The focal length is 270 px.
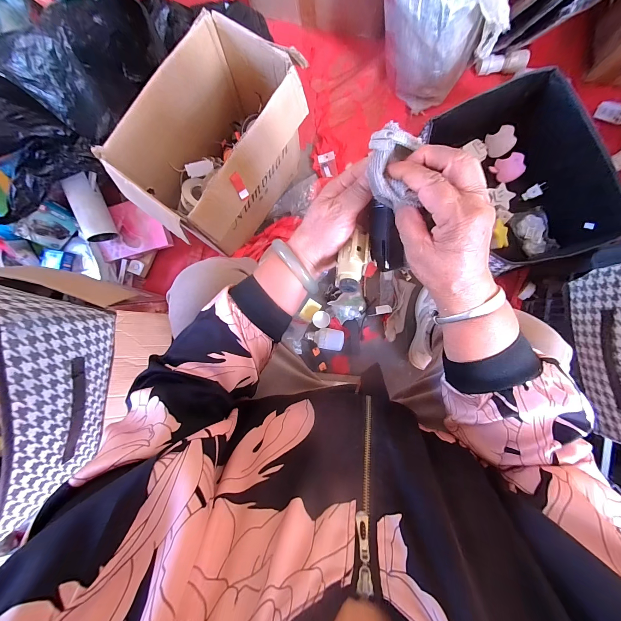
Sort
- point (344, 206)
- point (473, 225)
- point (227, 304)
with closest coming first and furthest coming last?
point (473, 225), point (344, 206), point (227, 304)

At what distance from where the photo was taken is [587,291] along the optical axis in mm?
474

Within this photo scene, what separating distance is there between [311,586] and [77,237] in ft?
3.329

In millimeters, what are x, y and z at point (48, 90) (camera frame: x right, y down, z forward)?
(-515, -433, 534)

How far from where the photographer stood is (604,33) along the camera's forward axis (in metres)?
0.729

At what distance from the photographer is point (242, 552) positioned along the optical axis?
0.531 feet

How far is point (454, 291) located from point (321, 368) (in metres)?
0.603

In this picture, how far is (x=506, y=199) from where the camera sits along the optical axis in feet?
2.476

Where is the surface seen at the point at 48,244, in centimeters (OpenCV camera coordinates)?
(-74.2, -18.9, 76.8)

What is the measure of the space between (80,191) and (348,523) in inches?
36.52

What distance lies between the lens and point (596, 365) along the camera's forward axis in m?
0.465

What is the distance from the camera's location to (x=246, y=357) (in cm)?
29.6

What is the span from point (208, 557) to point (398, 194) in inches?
11.07

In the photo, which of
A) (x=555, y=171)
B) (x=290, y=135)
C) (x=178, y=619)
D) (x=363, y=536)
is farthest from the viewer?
(x=555, y=171)

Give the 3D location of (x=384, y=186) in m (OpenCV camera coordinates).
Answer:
(0.062, -0.103, 0.226)

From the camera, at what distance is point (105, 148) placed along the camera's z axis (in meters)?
0.492

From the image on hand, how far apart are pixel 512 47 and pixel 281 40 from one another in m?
0.658

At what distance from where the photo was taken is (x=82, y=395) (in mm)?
397

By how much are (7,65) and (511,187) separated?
3.892 ft

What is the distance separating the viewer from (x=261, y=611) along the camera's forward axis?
0.133 metres

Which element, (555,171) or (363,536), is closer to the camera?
(363,536)

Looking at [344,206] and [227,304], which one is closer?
[344,206]

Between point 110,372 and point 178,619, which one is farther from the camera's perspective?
point 110,372
